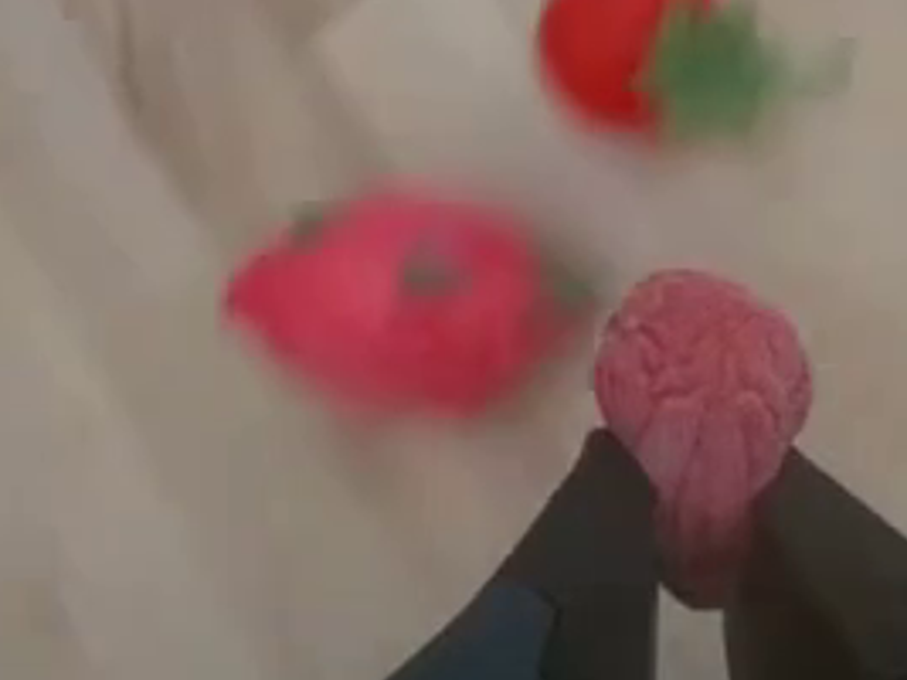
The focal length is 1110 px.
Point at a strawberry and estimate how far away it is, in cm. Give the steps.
Position in the image: (402, 300)
Edge pixels: (309, 213), (505, 392)
Span in pixels = √((505 − 309)² + (392 − 213)²) = 265 px
True span ≈ 5.3 cm
Distance = focal length × true span / span in pixels = 1110 × 5.3 / 265 = 22.2 cm
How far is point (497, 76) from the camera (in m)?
0.249
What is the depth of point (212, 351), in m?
0.273
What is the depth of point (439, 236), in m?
0.214
